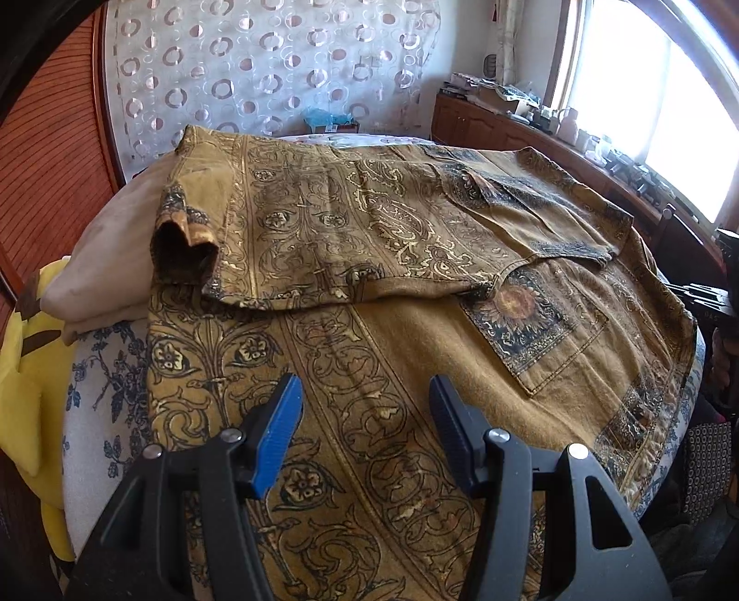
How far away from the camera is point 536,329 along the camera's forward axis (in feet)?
0.521

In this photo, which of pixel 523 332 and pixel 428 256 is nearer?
pixel 523 332

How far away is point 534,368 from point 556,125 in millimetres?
1879

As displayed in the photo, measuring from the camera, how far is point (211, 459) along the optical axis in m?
0.060

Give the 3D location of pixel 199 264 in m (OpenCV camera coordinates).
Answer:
(-0.090, -0.023, 0.132)

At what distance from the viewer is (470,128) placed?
1592 millimetres

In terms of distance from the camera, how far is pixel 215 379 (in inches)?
4.58

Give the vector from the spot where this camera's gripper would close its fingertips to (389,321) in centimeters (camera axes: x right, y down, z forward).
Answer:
(1.2, -2.7, 2.3)

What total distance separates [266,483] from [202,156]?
0.243 meters

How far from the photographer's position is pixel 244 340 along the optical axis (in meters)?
0.135

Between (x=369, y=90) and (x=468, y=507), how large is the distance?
2.189m

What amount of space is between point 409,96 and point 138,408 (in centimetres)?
229.7

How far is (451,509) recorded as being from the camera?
0.089m

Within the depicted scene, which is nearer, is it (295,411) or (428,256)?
(295,411)

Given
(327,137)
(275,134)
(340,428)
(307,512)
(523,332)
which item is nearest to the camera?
(307,512)

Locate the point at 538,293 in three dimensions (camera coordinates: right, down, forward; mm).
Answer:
(125, -10, 181)

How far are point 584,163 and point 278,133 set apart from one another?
187.1 cm

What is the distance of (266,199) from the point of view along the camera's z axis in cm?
20.3

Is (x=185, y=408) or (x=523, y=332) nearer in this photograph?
(x=185, y=408)

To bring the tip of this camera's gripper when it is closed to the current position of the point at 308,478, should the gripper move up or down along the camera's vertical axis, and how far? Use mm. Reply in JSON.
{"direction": "down", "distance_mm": 34}

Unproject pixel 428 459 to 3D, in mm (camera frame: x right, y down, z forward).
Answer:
(25, 64, 104)

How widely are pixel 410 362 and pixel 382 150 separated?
26.5 cm

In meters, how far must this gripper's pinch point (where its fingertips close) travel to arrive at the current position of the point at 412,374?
0.022

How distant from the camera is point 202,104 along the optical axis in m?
1.245

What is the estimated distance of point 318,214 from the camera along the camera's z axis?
202 mm

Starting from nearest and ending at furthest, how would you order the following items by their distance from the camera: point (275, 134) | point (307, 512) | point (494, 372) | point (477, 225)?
point (307, 512) → point (494, 372) → point (477, 225) → point (275, 134)

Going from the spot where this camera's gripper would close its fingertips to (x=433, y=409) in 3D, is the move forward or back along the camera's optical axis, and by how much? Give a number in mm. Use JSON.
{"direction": "back", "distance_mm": 27}
